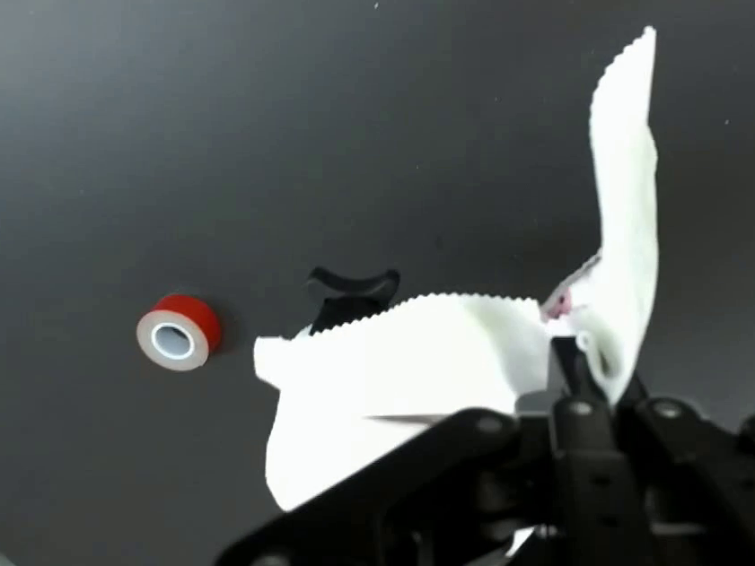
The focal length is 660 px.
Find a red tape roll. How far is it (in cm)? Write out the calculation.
Pixel: (180, 330)
Edges: (153, 360), (207, 306)
Size in pixels = √((207 - 153)² + (360 - 306)²) = 76 px
True size ≈ 5.8 cm
Depth = focal length · true size / size in pixels = 660 · 5.8 / 76 = 50.4 cm
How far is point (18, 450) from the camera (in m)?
0.581
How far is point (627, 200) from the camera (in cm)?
16.2
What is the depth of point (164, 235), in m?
0.461
